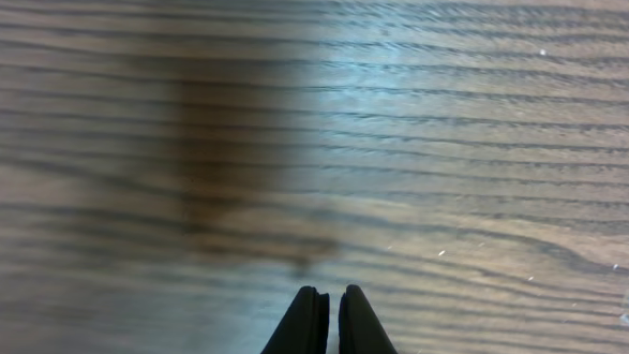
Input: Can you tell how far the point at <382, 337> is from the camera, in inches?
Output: 2.5 in
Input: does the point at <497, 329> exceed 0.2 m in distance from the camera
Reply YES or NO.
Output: NO
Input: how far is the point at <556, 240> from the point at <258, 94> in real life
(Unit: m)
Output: 0.112 m
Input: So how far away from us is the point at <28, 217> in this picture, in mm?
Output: 95 mm
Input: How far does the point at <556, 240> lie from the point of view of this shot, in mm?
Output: 119 mm
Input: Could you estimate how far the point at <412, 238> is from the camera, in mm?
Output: 112 mm
